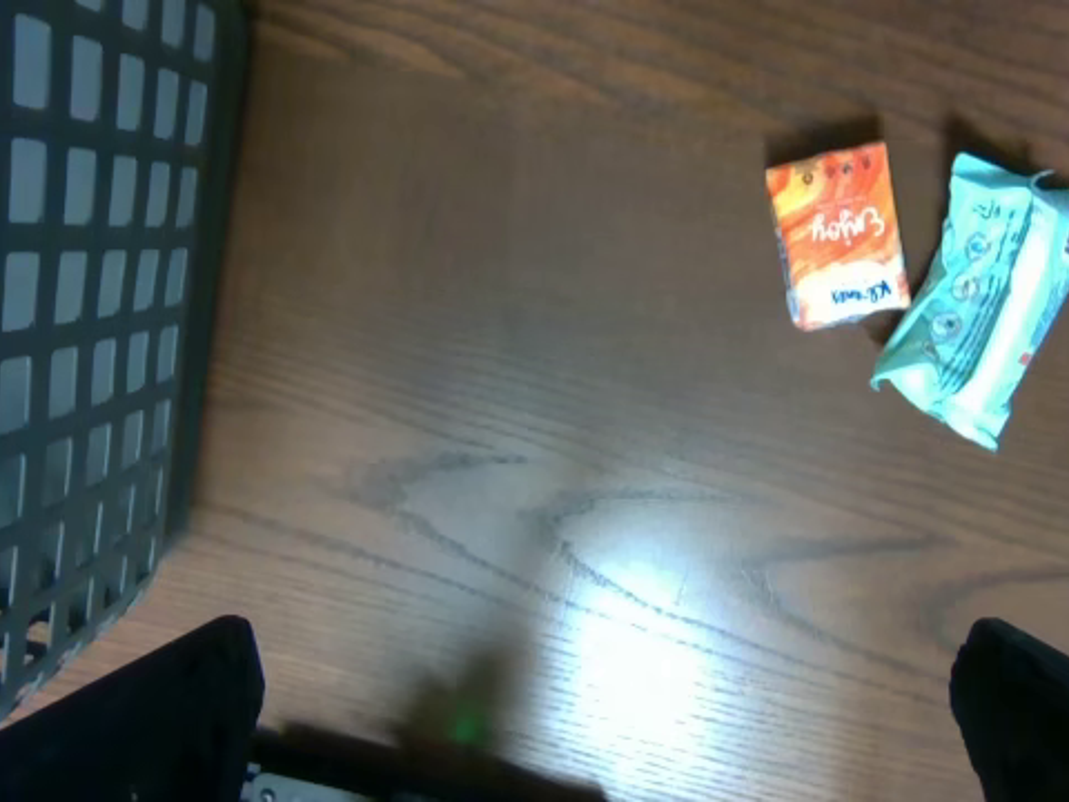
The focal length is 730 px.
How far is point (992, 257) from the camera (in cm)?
32.8
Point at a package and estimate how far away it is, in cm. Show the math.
Location: (1023, 232)
Edges: (944, 419), (1037, 176)
Span in pixels = √((1037 − 944)² + (419 − 176)²) = 260 px
Actual span ≈ 11.7 cm
Depth = focal length × actual span ÷ span in pixels = 730 × 11.7 ÷ 260 = 32.9 cm
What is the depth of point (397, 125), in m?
0.36
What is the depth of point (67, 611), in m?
0.31
